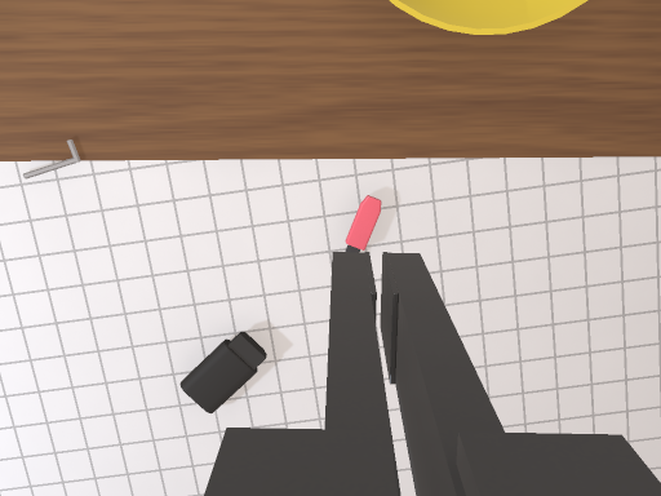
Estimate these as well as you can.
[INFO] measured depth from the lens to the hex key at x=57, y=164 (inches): 14.8
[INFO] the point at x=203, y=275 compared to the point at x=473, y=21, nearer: point at x=473, y=21
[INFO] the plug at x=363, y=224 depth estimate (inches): 14.9
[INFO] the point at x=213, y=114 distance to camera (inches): 14.6
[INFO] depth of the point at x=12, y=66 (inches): 14.4
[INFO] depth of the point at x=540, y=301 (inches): 15.7
